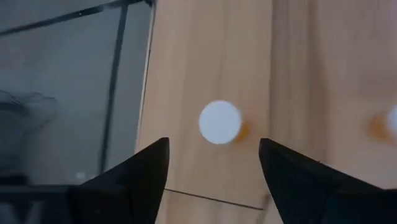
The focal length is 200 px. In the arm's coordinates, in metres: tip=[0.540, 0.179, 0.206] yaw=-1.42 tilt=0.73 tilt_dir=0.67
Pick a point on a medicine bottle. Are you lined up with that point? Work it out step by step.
Medicine bottle: pixel (219, 122)
Spot straight below the gripper: (265, 161)
Error right in the picture ≈ -0.028 m
Error up in the picture ≈ 0.037 m
Picture right, in the arm's axes = (cos(yaw), sin(yaw)) = (cos(-1.42), sin(-1.42)) = (0.150, -0.989)
Picture up, in the arm's axes = (-sin(yaw), cos(yaw)) = (0.989, 0.150)
Move = error right × picture right + error up × picture up = -0.028 × (0.150, -0.989) + 0.037 × (0.989, 0.150) = (0.032, 0.033) m
New position = tip + move = (0.540, 0.179) + (0.032, 0.033) = (0.572, 0.212) m
Length of the move = √(0.032² + 0.033²) = 0.046 m
Lined up (within 0.02 m)? 0.046 ≥ 0.02, so no
